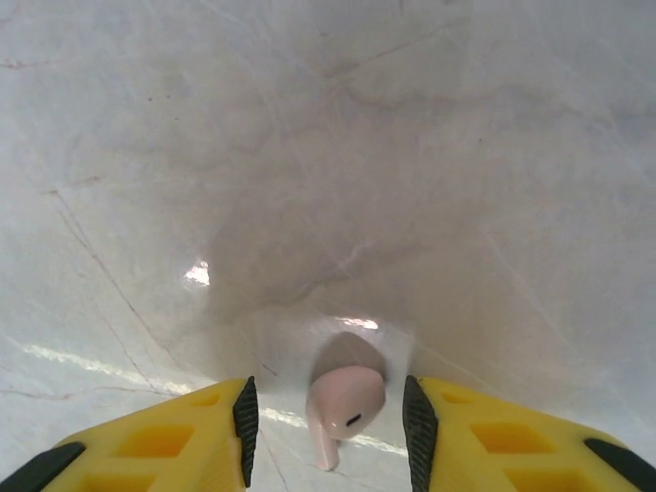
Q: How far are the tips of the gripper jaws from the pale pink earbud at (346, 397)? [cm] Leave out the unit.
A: 0.8
